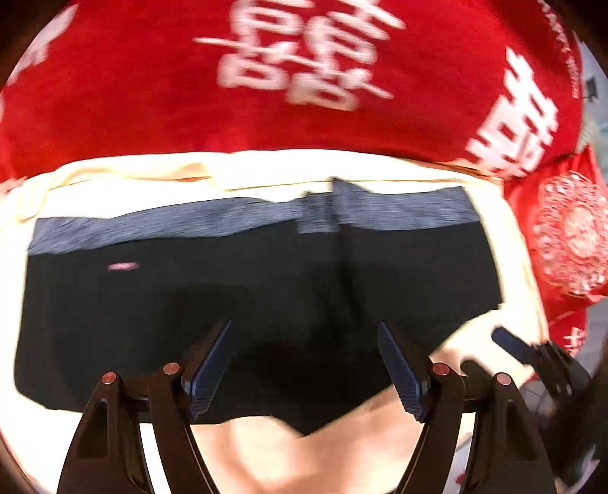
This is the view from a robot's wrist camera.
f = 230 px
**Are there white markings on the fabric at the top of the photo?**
Yes, there are white markings on that fabric.

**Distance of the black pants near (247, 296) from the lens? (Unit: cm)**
About 21.4 centimetres from the camera.

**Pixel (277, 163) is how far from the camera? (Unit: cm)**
That's 26.2 centimetres.

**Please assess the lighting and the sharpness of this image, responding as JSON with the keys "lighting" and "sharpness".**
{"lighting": "bright", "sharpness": "somewhat soft"}

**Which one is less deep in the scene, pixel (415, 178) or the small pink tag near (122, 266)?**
The small pink tag near (122, 266) is the nearer one.

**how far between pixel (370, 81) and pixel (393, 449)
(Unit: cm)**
roughly 41.2 centimetres

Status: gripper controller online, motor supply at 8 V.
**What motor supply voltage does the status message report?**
The reported motor supply voltage is 8 V.

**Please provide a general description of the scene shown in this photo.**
A dark garment with a greyish-blue band along its upper edge lies on a pale cream cloth. Red fabric bearing white character-like designs borders the scene at the top and right. Dark gripper fingers with blue inner surfaces extend into view from the bottom.

